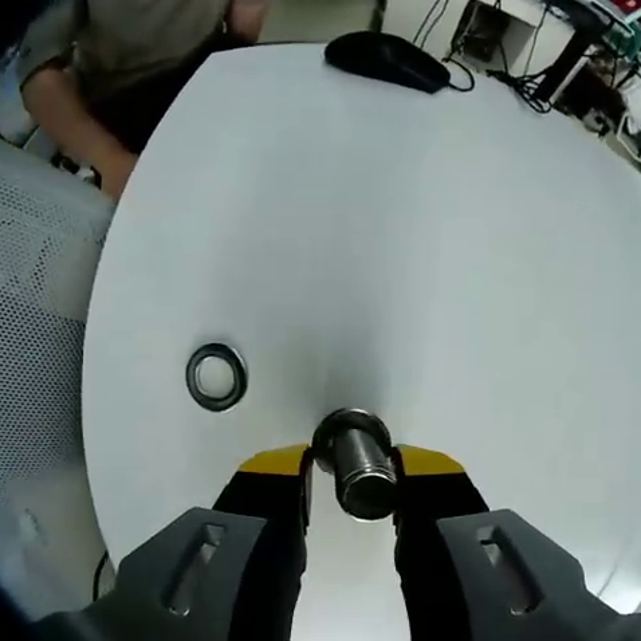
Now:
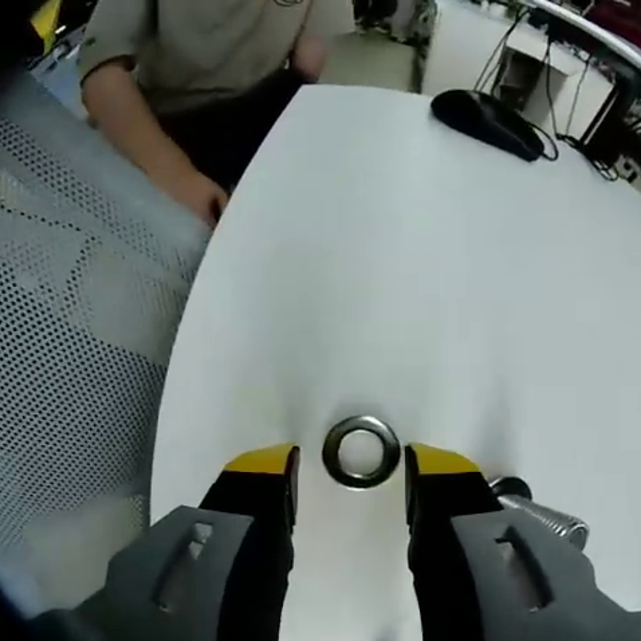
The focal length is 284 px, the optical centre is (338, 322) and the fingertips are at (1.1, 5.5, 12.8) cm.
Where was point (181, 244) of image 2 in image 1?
[94, 222]
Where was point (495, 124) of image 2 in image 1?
[392, 60]
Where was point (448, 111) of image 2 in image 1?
[343, 55]
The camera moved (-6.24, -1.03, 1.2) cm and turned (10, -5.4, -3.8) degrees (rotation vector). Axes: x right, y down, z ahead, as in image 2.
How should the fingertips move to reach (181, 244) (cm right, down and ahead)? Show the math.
In image 1: (94, 222)
Lens distortion: too large to triangulate
Estimated depth ≈ 15.6 cm
Right of the camera ≈ -10.0 cm
Down from the camera ≈ -5.0 cm
From the fingertips = (right, down, depth) − fingertips = (-10.0, -5.0, 15.6) − (1.1, 5.5, 12.8) = (-11.1, -10.5, 2.8) cm
Between the fingers? no
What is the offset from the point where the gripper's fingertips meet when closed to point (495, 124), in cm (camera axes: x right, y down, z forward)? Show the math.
In image 1: (392, 60)
Lens distortion: too large to triangulate
Estimated depth ≈ 17.3 cm
Right of the camera ≈ 13.6 cm
Down from the camera ≈ -17.3 cm
From the fingertips = (right, down, depth) − fingertips = (13.6, -17.3, 17.3) − (1.1, 5.5, 12.8) = (12.5, -22.8, 4.5) cm
Between the fingers? no
